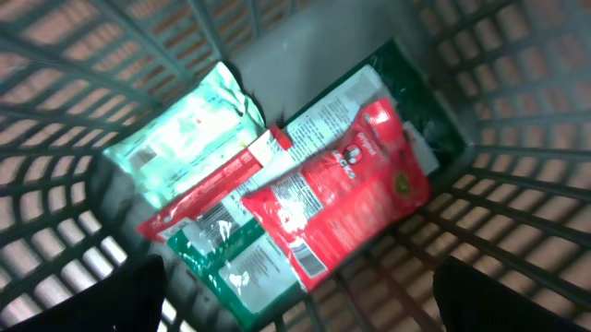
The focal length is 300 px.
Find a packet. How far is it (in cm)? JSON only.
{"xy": [357, 187], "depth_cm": 26.6}
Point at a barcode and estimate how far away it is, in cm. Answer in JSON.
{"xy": [308, 261], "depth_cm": 27.2}
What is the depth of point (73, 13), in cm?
12.4
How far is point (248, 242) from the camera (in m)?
0.29
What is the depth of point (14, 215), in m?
0.19
